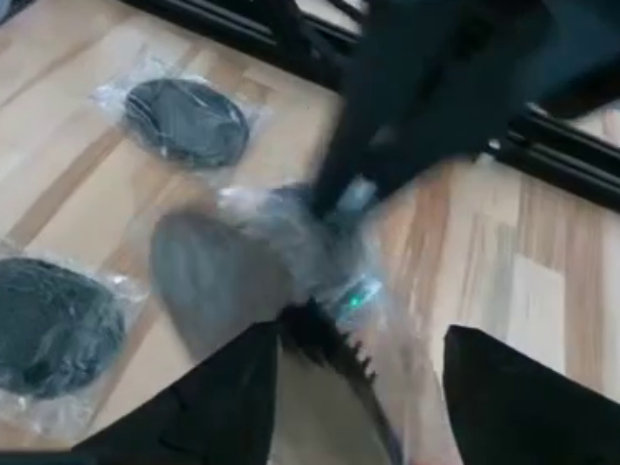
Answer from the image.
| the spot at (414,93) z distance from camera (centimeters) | 9.6 |
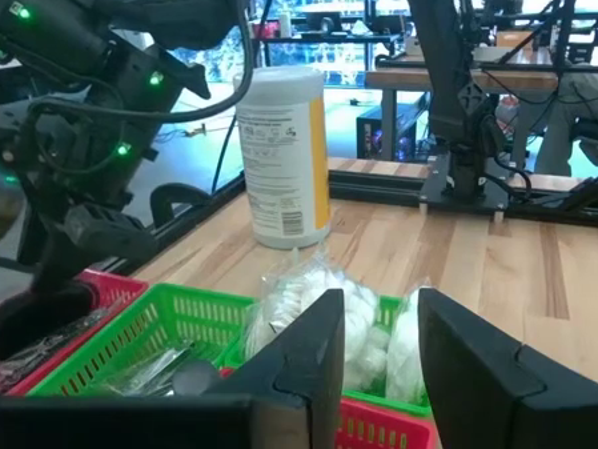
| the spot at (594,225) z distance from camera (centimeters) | 54.2 |
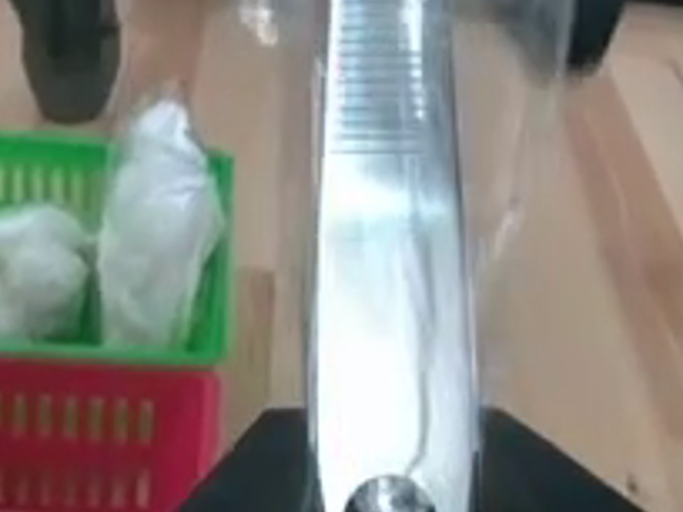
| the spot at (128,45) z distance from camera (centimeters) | 55.8 |
